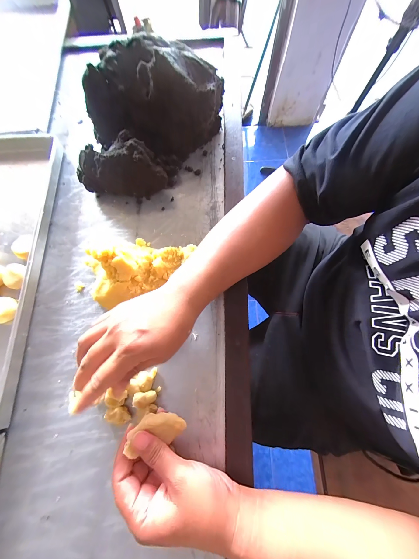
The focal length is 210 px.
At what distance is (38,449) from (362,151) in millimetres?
543

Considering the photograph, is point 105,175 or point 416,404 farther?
point 105,175

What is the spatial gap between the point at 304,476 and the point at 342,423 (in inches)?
31.27

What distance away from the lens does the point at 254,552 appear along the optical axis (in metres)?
0.189

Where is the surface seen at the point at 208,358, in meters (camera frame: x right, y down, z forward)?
(-0.002, 0.117, 0.306)

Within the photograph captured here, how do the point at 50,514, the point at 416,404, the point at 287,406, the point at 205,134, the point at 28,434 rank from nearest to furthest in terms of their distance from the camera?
the point at 416,404, the point at 50,514, the point at 28,434, the point at 287,406, the point at 205,134

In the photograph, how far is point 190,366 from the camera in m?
0.301

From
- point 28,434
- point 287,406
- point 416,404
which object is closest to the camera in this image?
point 416,404

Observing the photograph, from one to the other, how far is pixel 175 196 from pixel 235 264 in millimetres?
205

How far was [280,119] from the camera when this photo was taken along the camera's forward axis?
1.317 metres

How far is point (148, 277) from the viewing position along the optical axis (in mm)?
337

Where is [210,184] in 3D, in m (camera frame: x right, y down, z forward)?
(0.003, -0.179, 0.391)

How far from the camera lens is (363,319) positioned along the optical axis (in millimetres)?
260

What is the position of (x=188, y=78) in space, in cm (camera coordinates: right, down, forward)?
(-3.2, -30.3, 31.1)

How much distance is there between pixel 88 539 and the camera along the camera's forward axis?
24.8 centimetres

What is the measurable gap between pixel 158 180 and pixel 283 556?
19.17 inches

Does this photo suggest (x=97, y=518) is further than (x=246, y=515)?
Yes

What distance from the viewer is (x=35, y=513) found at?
25.5cm

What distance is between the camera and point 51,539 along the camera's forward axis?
0.247 m

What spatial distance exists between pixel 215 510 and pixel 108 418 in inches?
6.44

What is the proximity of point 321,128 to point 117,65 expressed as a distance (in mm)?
1836

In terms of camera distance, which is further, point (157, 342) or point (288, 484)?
point (288, 484)

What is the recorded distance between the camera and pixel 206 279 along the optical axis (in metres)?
0.256
